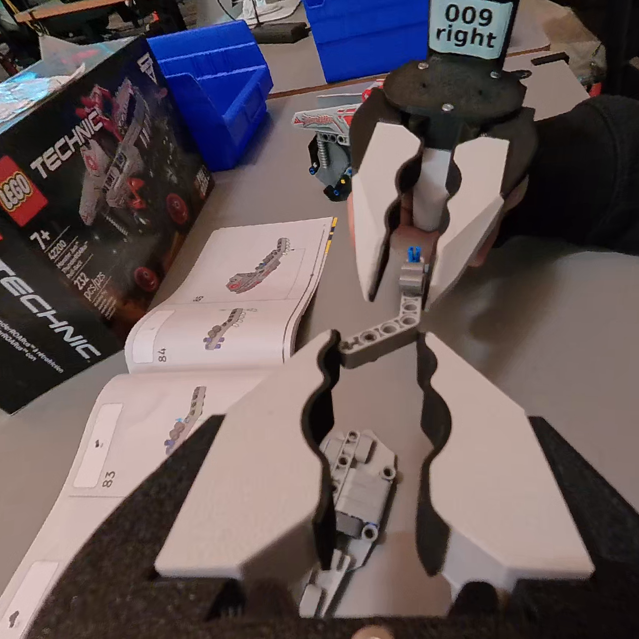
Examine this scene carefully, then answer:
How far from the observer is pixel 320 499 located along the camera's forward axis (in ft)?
0.232

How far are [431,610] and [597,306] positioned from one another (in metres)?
0.215

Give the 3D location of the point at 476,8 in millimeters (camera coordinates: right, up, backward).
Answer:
(79, 150, -211)

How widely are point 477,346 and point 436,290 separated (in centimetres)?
10.5

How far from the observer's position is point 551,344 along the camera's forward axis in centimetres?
23.4

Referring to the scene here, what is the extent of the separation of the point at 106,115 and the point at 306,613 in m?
0.384

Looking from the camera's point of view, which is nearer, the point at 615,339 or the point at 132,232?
the point at 615,339

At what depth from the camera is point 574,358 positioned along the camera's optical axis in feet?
0.731

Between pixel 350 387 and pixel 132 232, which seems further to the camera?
pixel 132 232

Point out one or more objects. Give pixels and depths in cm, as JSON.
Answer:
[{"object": "light grey connector", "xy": [412, 276], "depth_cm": 15.1}, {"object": "bent grey beam", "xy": [387, 328], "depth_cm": 13.8}, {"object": "table", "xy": [620, 418], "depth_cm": 18.8}, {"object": "open instruction booklet", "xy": [230, 304], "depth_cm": 33.1}]

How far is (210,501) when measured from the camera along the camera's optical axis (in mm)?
73

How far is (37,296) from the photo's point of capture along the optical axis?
0.297m

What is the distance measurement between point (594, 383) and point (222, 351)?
0.786ft

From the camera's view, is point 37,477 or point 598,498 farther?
point 37,477

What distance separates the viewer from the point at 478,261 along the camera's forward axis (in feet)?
0.775

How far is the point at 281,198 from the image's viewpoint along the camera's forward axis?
0.463 meters

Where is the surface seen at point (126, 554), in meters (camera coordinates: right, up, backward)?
(-0.031, -0.039, -0.065)

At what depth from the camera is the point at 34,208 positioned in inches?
11.45
